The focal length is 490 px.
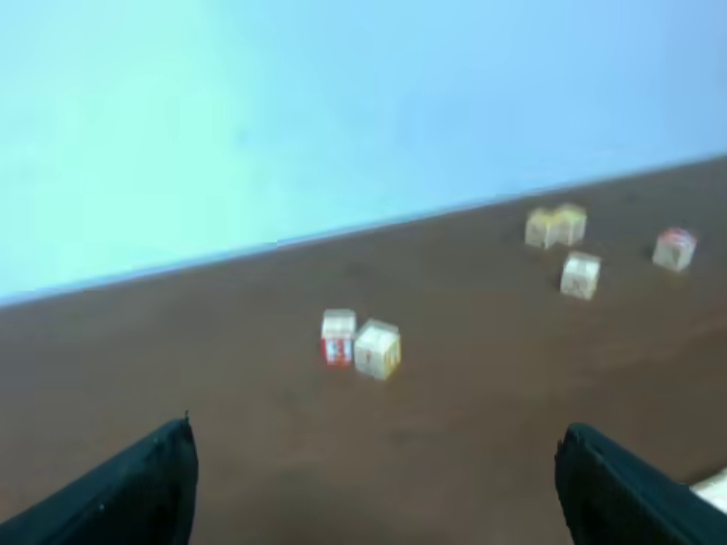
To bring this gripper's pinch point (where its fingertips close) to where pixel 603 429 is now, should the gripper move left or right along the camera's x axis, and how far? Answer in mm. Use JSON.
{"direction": "right", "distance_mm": 175}

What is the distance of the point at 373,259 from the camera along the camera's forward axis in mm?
589

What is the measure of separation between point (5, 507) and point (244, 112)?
413 mm

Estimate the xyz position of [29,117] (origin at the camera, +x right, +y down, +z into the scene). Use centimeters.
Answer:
(-32.9, -15.3, 49.0)

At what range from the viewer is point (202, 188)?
0.573 m

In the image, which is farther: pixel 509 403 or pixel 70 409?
pixel 70 409

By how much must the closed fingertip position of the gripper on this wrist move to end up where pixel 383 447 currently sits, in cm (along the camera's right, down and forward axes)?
(1.3, 9.4, 26.4)

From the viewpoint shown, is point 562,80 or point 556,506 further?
point 562,80

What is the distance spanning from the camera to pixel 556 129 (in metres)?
0.675

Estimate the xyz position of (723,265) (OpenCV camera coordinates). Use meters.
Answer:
(0.396, -0.007, 0.525)

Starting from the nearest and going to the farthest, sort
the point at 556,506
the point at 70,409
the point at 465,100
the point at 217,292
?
the point at 556,506 → the point at 70,409 → the point at 217,292 → the point at 465,100

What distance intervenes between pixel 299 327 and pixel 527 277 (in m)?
0.252

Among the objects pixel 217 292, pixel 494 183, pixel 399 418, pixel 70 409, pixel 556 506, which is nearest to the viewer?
pixel 556 506

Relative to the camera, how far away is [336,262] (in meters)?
0.592

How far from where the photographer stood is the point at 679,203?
0.661m

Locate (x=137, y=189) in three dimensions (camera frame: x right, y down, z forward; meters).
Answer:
(-0.252, -0.092, 0.553)

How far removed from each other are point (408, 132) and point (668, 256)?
331 millimetres

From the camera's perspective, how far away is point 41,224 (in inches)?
21.30

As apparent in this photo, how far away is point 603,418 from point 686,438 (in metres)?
0.056

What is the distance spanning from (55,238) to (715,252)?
0.747 m

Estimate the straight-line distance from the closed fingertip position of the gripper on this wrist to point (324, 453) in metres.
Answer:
0.283

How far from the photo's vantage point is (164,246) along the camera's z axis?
1.943 feet

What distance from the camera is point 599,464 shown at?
0.078m

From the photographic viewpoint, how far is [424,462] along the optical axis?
0.346 meters

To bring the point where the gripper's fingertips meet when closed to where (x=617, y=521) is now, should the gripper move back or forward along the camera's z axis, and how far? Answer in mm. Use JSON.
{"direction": "back", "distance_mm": 23}

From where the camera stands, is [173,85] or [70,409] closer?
[70,409]

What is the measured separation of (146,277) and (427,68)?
1.374 feet
